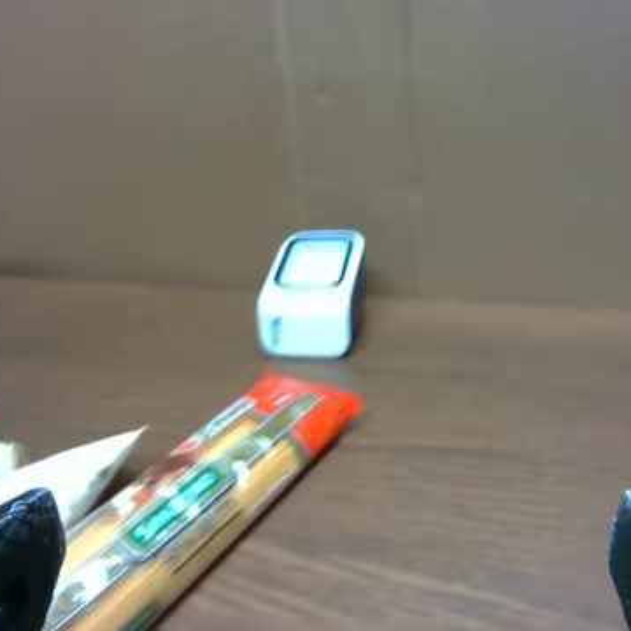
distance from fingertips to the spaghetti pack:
0.269 metres.
